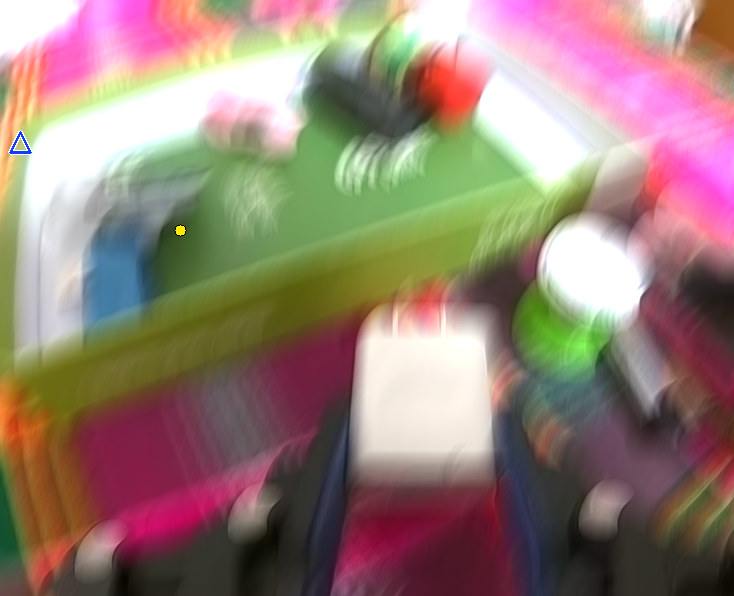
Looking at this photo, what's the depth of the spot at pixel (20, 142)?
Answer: 0.182 metres
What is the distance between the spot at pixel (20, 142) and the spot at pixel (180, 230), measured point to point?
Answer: 0.089 metres
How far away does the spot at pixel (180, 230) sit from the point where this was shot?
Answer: 0.191 metres
